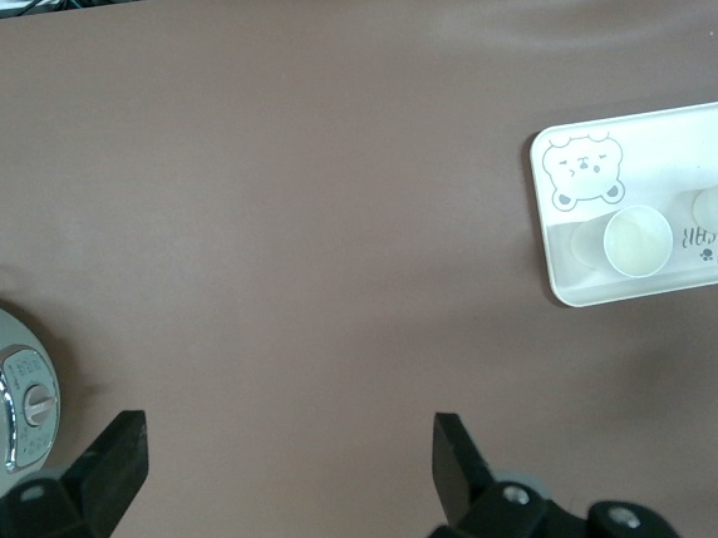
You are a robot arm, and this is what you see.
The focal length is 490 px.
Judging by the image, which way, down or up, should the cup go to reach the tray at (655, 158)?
Up.
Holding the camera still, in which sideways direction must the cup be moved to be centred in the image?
Left.
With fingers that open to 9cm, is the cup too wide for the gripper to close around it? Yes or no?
No.
